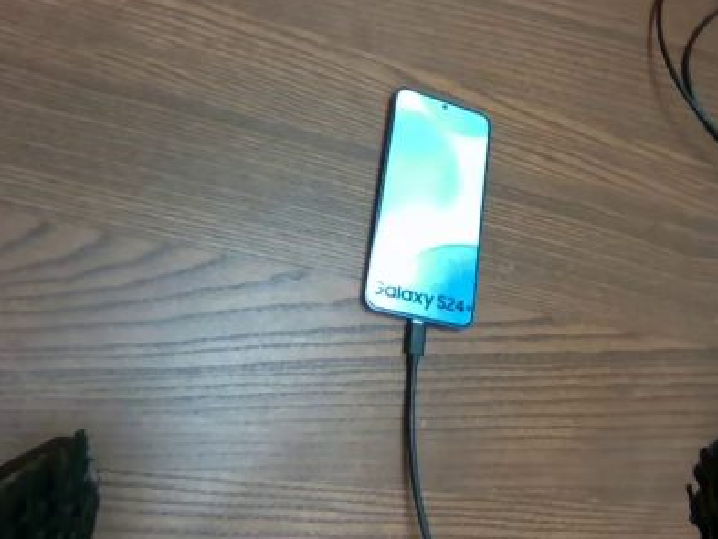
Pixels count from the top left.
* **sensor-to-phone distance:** 391 mm
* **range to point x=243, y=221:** 355 mm
